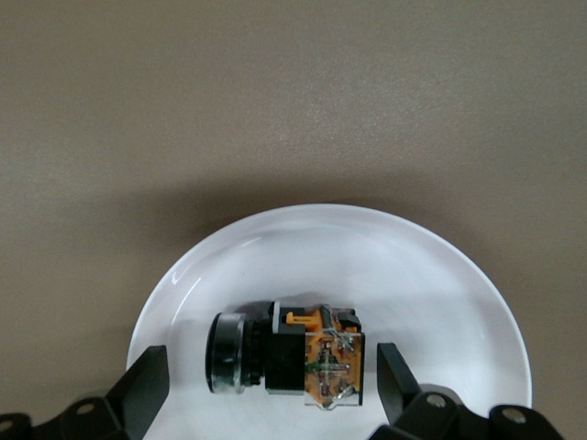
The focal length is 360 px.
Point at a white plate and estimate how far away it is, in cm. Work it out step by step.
Position in the image: (420, 297)
Opposite edges: (138, 322), (515, 322)
Span in the image = 515 − 138 = 377 px
Actual span ≈ 17.2 cm
Distance = focal length × actual span ÷ span in the image = 360 × 17.2 ÷ 377 = 16.4 cm
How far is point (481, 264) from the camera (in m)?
0.170
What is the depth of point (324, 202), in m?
0.171
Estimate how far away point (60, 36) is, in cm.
16.3
